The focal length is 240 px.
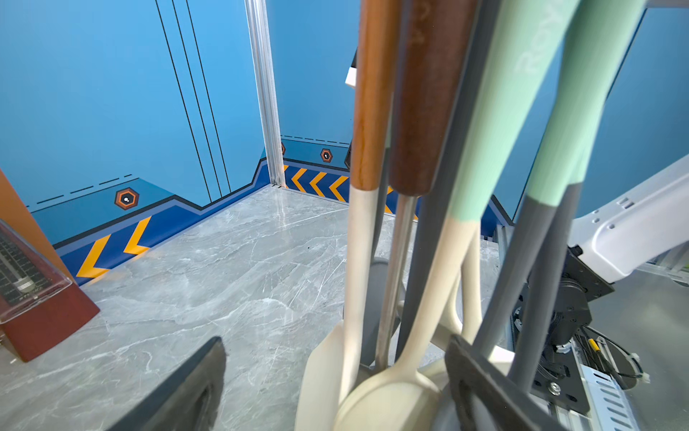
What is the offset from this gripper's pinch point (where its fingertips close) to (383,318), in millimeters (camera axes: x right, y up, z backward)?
(25, -4, -37)

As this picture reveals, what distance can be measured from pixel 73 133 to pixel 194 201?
0.272 metres

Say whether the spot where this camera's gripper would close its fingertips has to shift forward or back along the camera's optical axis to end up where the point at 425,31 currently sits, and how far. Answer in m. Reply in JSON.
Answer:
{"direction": "back", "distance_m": 0.028}

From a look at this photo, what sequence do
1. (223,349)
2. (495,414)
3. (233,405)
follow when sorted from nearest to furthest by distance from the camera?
(495,414)
(223,349)
(233,405)

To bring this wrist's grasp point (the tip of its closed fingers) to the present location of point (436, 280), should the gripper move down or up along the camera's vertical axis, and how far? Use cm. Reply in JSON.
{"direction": "up", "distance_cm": 2.3}

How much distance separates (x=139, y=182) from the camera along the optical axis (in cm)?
54.8

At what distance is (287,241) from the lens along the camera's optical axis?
0.577m

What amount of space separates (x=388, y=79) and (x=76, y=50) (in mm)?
625

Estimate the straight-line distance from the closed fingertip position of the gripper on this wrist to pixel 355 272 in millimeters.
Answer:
38

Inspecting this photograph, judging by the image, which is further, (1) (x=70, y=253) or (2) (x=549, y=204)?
(1) (x=70, y=253)

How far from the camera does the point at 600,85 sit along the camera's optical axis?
0.070 metres

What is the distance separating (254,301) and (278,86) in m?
0.639

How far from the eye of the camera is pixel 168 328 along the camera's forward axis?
38.7 centimetres

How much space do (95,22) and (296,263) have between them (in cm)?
55.6

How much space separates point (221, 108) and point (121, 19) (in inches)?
9.79

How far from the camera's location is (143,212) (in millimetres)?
568

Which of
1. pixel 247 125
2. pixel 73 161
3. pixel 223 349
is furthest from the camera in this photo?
pixel 247 125

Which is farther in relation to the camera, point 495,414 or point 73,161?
point 73,161

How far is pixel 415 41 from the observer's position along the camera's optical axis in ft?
0.227

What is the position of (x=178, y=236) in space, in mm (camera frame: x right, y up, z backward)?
(-397, -58, -601)

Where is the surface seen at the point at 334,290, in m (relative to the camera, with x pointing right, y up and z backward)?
(-0.006, -0.137, -0.450)

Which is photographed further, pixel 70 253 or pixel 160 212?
pixel 160 212

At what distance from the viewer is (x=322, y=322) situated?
1.295 ft

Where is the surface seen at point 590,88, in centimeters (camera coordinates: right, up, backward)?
(7.5, 3.4, -7.1)

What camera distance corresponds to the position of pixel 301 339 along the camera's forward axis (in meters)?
0.369

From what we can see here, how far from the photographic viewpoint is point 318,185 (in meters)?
0.868

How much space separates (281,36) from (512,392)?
86.2 cm
